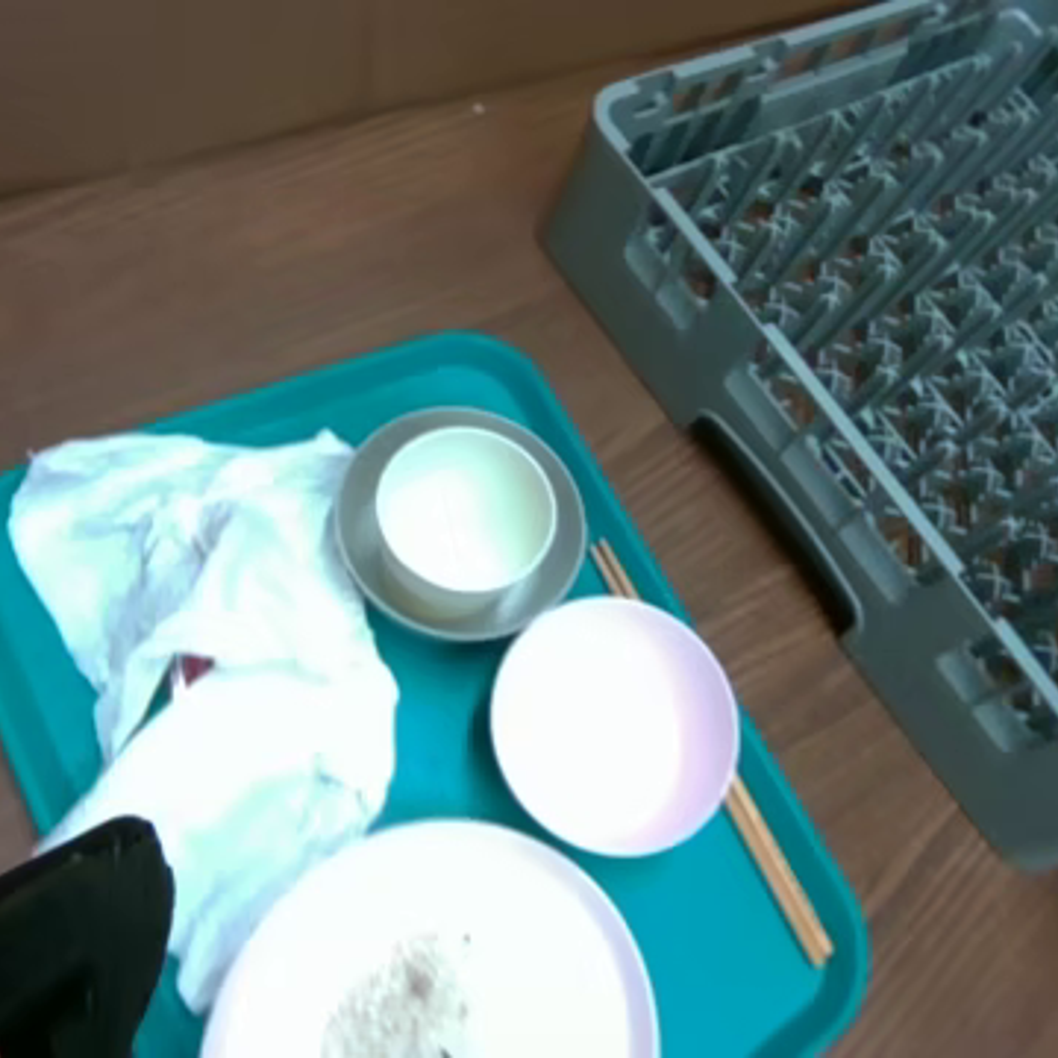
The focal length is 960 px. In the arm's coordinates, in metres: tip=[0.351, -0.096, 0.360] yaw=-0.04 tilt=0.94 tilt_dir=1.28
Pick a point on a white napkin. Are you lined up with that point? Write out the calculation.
White napkin: pixel (171, 542)
Going straight down, the gripper lands at: (352, 953)
Offset right in the image ≈ -0.101 m
Offset up in the image ≈ 0.165 m
Image right, in the arm's axes = (cos(yaw), sin(yaw)) = (cos(-0.04), sin(-0.04)) = (0.999, -0.040)
Image up, in the arm's axes = (-sin(yaw), cos(yaw)) = (0.040, 0.999)
Move = offset right × image right + offset up × image up = -0.101 × (0.999, -0.040) + 0.165 × (0.040, 0.999) = (-0.094, 0.169) m
Target = tip + move = (0.351, -0.096) + (-0.094, 0.169) = (0.257, 0.073) m
Distance to move = √((-0.094)² + 0.169²) = 0.193 m
Lined up (within 0.02 m)? 0.193 ≥ 0.02, so no
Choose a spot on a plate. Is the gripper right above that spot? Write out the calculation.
Plate: pixel (445, 880)
Going straight down, the gripper lands at: (352, 953)
Offset right in the image ≈ 0.037 m
Offset up in the image ≈ 0.030 m
Image right, in the arm's axes = (cos(yaw), sin(yaw)) = (cos(-0.04), sin(-0.04)) = (0.999, -0.040)
Image up, in the arm's axes = (-sin(yaw), cos(yaw)) = (0.040, 0.999)
Move = offset right × image right + offset up × image up = 0.037 × (0.999, -0.040) + 0.030 × (0.040, 0.999) = (0.038, 0.028) m
Target = tip + move = (0.351, -0.096) + (0.038, 0.028) = (0.389, -0.068) m
Distance to move = √(0.038² + 0.028²) = 0.047 m
Lined up (within 0.02 m)? 0.047 ≥ 0.02, so no
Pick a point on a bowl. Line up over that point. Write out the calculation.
Bowl: pixel (615, 703)
Going straight down, the gripper lands at: (352, 953)
Offset right in the image ≈ 0.108 m
Offset up in the image ≈ 0.111 m
Image right, in the arm's axes = (cos(yaw), sin(yaw)) = (cos(-0.04), sin(-0.04)) = (0.999, -0.040)
Image up, in the arm's axes = (-sin(yaw), cos(yaw)) = (0.040, 0.999)
Move = offset right × image right + offset up × image up = 0.108 × (0.999, -0.040) + 0.111 × (0.040, 0.999) = (0.112, 0.107) m
Target = tip + move = (0.351, -0.096) + (0.112, 0.107) = (0.463, 0.011) m
Distance to move = √(0.112² + 0.107²) = 0.155 m
Lined up to begin with (within 0.02 m)? 0.155 ≥ 0.02, so no
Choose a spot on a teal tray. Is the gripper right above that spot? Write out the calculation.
Teal tray: pixel (747, 1000)
Going straight down, the gripper lands at: (352, 953)
Offset right in the image ≈ 0.187 m
Offset up in the image ≈ -0.018 m
Image right, in the arm's axes = (cos(yaw), sin(yaw)) = (cos(-0.04), sin(-0.04)) = (0.999, -0.040)
Image up, in the arm's axes = (-sin(yaw), cos(yaw)) = (0.040, 0.999)
Move = offset right × image right + offset up × image up = 0.187 × (0.999, -0.040) + (-0.018) × (0.040, 0.999) = (0.186, -0.025) m
Target = tip + move = (0.351, -0.096) + (0.186, -0.025) = (0.537, -0.121) m
Distance to move = √(0.186² + (-0.025)²) = 0.188 m
Lined up (within 0.02 m)? 0.188 ≥ 0.02, so no
